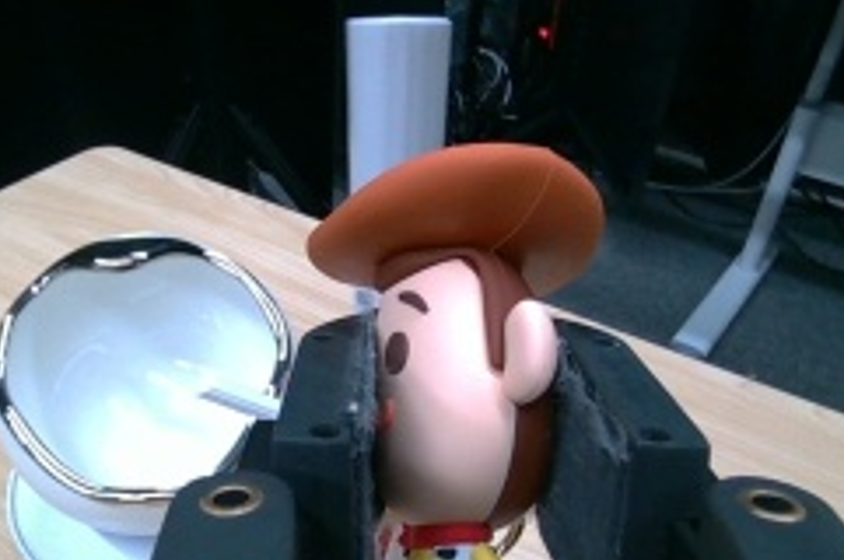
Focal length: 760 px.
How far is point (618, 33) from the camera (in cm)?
163.1
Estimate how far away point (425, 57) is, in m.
0.142
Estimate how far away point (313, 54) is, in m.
1.626
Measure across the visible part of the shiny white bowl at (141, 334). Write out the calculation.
Real size ≈ 12.5 cm
Opposite edges: (39, 495), (218, 257)
Apparent size = sqrt((218 - 39)^2 + (495 - 257)^2) = 298 px
